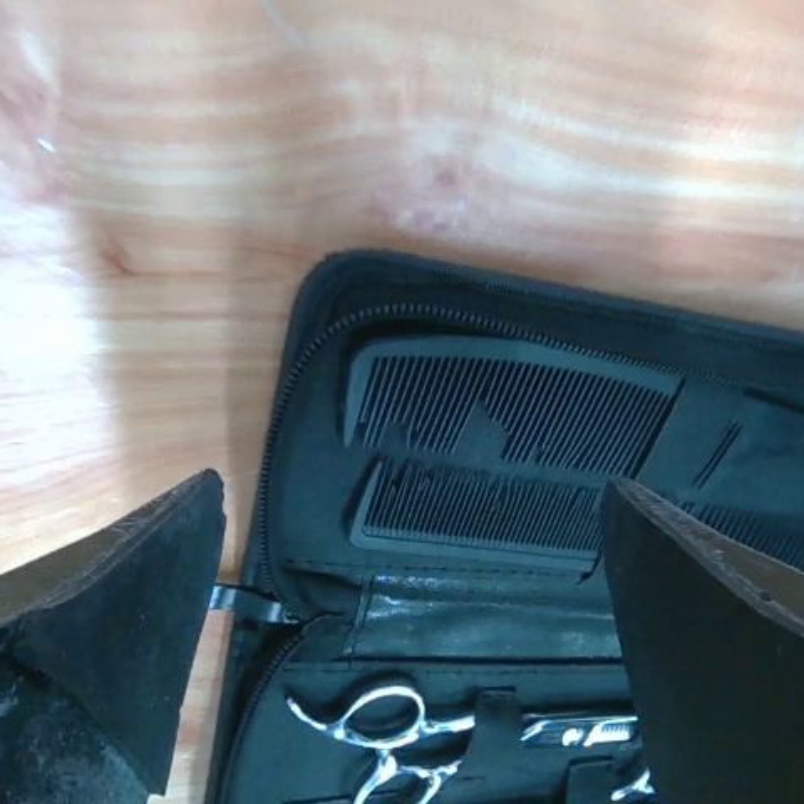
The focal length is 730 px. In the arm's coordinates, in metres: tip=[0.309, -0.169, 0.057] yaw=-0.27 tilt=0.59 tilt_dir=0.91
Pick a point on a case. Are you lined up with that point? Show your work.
Case: pixel (486, 389)
Spot straight below the gripper: (381, 438)
Gap right in the picture ~ 0.025 m
Gap up in the picture ~ 0.012 m
Picture right, in the arm's axes = (cos(yaw), sin(yaw)) = (cos(-0.27), sin(-0.27)) = (0.964, -0.267)
Picture up, in the arm's axes = (-sin(yaw), cos(yaw)) = (0.267, 0.964)
Move = gap right * picture right + gap up * picture up = 0.025 * (0.964, -0.267) + 0.012 * (0.267, 0.964) = (0.027, 0.005) m
Target = tip + move = (0.309, -0.169) + (0.027, 0.005) = (0.336, -0.164) m
Distance to move = sqrt(0.027**2 + 0.005**2) = 0.027 m
Lined up (within 0.02 m)? 0.027 >= 0.02, so no
